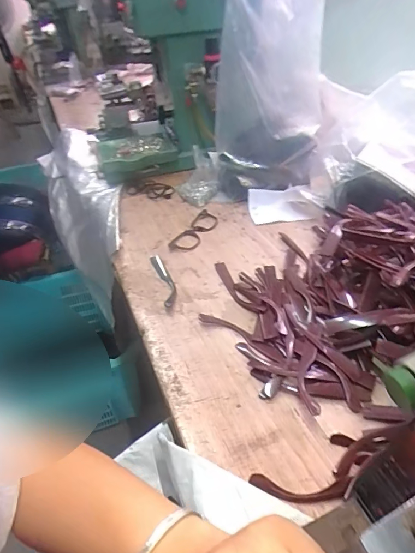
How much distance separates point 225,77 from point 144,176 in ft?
1.056

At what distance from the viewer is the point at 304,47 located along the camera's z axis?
829 mm

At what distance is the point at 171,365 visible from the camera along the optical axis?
519 mm

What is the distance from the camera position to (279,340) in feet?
1.719

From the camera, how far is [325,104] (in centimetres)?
93.0

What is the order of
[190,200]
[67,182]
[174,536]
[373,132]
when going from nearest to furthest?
[174,536], [373,132], [190,200], [67,182]

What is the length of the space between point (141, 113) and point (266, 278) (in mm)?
974

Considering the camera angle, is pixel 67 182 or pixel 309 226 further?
pixel 67 182

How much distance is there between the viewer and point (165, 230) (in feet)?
2.573

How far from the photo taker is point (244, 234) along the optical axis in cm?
75.7

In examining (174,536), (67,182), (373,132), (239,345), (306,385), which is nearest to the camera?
(174,536)

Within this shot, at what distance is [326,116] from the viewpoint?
3.070ft

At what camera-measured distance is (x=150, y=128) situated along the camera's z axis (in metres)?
1.143

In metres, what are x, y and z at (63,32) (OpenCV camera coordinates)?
(-0.843, -1.431, 2.231)

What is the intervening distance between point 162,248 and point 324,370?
38.3 centimetres

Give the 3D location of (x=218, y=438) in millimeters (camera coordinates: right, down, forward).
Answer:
(13, 185, 433)

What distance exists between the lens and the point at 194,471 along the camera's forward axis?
1.310 feet

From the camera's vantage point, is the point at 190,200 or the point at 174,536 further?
the point at 190,200

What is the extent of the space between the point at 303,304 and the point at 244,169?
36.2cm

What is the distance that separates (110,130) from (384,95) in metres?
0.746

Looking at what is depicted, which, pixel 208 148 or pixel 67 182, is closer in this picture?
pixel 208 148

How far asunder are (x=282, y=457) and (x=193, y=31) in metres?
0.915

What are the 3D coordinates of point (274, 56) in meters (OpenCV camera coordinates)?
(0.140, -0.463, 0.800)
